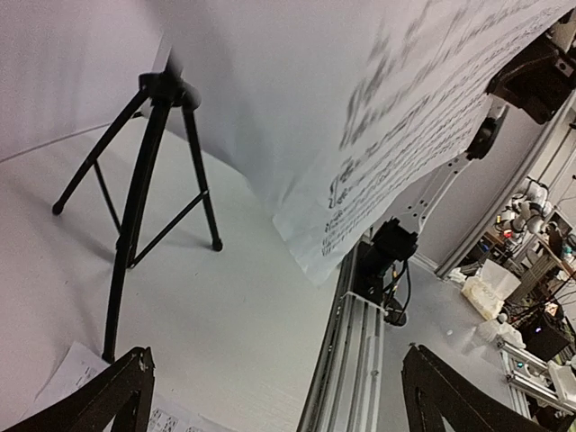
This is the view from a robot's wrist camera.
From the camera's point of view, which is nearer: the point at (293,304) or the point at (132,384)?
the point at (132,384)

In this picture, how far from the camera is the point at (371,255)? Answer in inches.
26 inches

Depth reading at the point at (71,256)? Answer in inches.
15 inches

